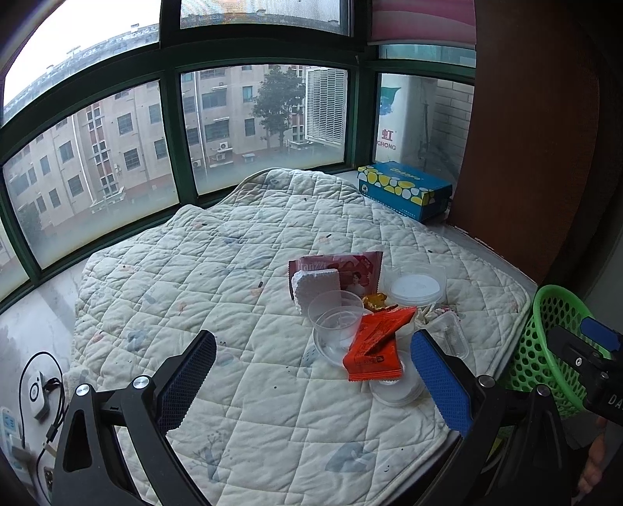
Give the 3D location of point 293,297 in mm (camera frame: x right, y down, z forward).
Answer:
(-26, 47, 348)

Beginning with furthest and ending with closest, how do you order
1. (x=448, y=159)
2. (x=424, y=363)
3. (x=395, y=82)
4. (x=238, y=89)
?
(x=448, y=159), (x=395, y=82), (x=238, y=89), (x=424, y=363)

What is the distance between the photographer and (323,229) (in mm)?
509

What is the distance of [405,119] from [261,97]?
63.6 cm

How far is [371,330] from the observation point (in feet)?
0.86

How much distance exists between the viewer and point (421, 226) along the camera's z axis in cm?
51.0

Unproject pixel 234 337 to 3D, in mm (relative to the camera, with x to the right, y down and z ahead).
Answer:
(-104, 99, 303)

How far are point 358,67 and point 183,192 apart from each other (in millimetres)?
707

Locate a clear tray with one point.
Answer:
[448, 335]

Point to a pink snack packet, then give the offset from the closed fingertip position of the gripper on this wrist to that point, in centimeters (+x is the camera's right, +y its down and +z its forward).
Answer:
(352, 266), offset (5.8, -3.2, 20.2)

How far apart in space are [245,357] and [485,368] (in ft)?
1.06

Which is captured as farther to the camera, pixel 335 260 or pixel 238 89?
pixel 238 89

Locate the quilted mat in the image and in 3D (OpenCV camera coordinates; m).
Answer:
(241, 272), at (-0.122, 0.014, 0.407)

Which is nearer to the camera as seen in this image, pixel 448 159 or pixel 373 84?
pixel 373 84

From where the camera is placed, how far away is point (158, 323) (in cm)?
31.3

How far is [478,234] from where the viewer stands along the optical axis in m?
0.47

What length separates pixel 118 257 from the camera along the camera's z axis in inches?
17.38

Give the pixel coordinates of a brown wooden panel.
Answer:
[525, 136]

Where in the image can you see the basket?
(531, 361)

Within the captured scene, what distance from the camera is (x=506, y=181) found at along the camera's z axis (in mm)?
360

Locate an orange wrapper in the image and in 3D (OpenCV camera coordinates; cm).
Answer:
(376, 344), at (6.7, 8.1, 22.9)

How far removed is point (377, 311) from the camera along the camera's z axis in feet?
1.00

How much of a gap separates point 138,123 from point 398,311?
0.71 metres
